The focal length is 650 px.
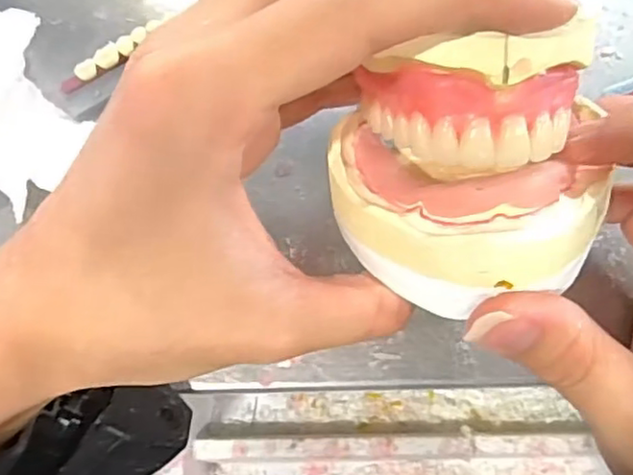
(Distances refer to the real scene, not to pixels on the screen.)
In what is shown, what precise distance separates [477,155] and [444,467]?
27.8 centimetres

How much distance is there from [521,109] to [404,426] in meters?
0.277

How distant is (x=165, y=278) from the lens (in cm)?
15.0

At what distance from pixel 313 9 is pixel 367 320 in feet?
0.266

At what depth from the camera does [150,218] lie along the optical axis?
0.141m

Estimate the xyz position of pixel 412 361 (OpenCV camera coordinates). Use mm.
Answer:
(34, 43, 224)

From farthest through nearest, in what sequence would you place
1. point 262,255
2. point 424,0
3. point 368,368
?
point 368,368 > point 262,255 > point 424,0

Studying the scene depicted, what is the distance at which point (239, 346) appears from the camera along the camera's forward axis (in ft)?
0.525

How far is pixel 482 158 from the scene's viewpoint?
141 mm

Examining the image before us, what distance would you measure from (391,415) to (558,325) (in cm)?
25.0

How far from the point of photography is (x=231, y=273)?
152mm

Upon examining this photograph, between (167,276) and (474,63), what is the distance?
82 millimetres

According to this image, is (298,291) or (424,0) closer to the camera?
(424,0)

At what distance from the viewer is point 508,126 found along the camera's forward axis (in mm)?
139

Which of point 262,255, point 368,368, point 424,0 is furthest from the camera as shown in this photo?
point 368,368

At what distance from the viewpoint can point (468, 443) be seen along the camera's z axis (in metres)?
0.348

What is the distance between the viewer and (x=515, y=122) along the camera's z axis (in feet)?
0.454

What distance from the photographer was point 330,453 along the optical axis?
0.356m

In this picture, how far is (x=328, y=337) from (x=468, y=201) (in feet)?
0.160

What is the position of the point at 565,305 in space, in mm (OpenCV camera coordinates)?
(58, 16, 148)

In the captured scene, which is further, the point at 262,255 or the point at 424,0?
the point at 262,255

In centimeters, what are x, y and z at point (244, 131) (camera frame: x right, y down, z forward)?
(-1.4, -2.1, 13.1)
